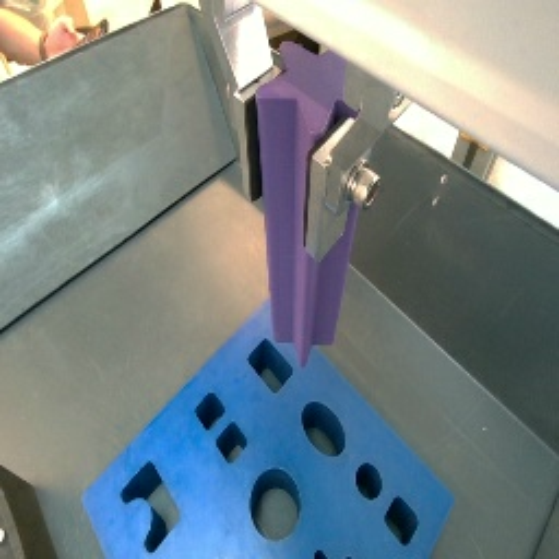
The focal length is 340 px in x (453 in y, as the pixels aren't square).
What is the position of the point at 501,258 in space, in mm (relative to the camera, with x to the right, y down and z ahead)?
(217, -15, 322)

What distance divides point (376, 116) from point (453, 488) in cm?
33.7

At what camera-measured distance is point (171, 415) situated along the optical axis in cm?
32.3

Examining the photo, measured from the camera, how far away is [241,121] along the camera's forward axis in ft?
0.432

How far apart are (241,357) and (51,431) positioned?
0.221 metres

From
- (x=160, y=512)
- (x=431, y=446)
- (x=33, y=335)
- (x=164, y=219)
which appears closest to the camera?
(x=160, y=512)

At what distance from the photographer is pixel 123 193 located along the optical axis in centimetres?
50.0

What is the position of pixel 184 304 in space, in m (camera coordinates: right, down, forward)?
(-0.116, 0.025, 0.447)

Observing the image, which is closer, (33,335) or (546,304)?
(546,304)

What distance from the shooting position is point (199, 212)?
529mm

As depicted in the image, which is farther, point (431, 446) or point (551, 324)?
point (431, 446)

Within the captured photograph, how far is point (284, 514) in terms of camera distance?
0.324m

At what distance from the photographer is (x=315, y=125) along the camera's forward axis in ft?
0.367

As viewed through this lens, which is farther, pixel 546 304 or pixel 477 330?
pixel 477 330

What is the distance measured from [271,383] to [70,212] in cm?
33.1

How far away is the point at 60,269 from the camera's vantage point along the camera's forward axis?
461 millimetres

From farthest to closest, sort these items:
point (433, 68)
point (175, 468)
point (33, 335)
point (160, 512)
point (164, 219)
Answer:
1. point (164, 219)
2. point (33, 335)
3. point (160, 512)
4. point (175, 468)
5. point (433, 68)

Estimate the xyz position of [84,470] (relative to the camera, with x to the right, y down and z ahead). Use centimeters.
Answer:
(-19.6, 14.9, 34.9)

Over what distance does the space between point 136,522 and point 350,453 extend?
187 mm

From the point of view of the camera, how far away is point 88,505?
0.287 metres

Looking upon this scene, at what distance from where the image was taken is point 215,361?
35.0 centimetres

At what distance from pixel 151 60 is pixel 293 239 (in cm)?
46.1

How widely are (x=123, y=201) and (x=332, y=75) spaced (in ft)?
1.474
